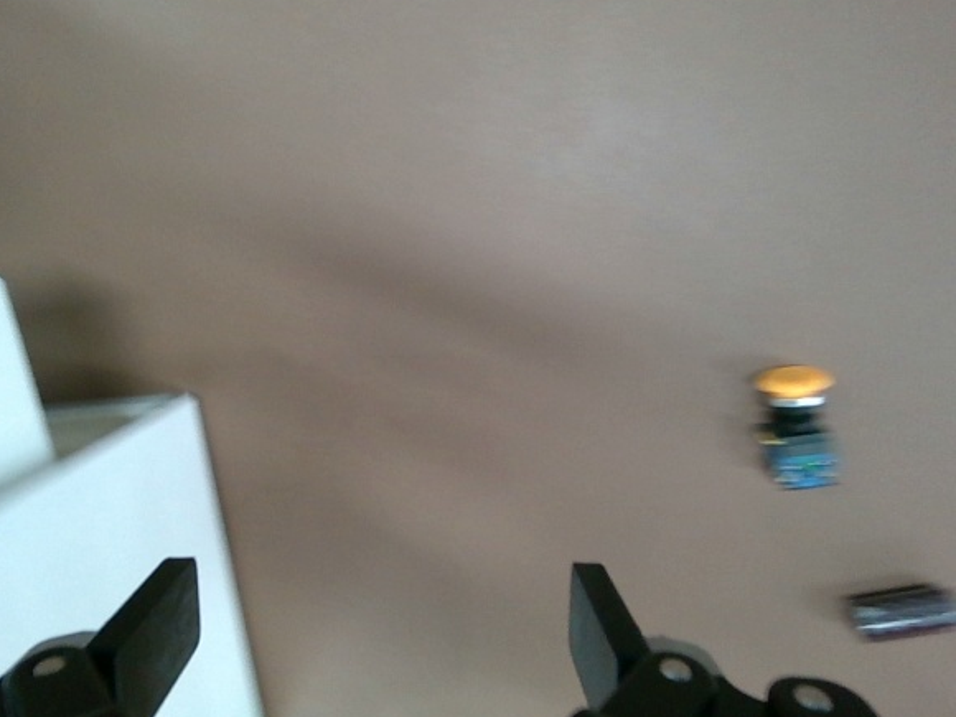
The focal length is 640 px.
For the fingers to line up with the orange-yellow-capped button, the hand should shift 256 mm right.
To line the gripper up with the orange-yellow-capped button in its own frame, it must move 7 mm up.
Along the tool axis, the orange-yellow-capped button sits beyond the tool tip by 259 mm.
